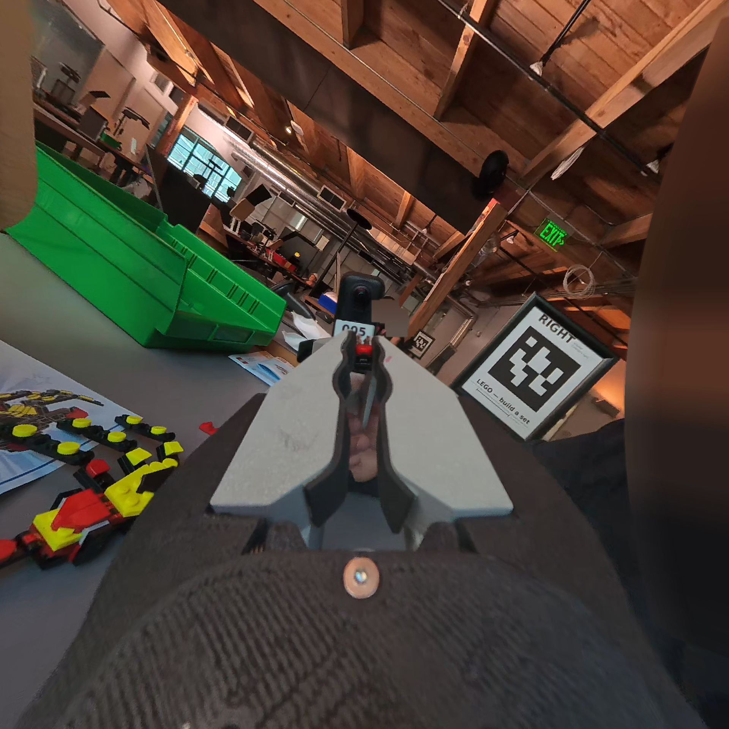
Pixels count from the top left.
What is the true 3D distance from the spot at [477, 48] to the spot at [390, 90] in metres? approx. 1.00 meters
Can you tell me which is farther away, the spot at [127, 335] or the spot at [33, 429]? the spot at [127, 335]
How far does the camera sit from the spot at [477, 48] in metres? approx. 2.80 meters
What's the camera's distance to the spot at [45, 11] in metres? approx. 4.33 meters
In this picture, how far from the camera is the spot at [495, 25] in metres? approx. 2.55 meters
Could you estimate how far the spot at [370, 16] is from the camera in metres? approx. 3.18 meters
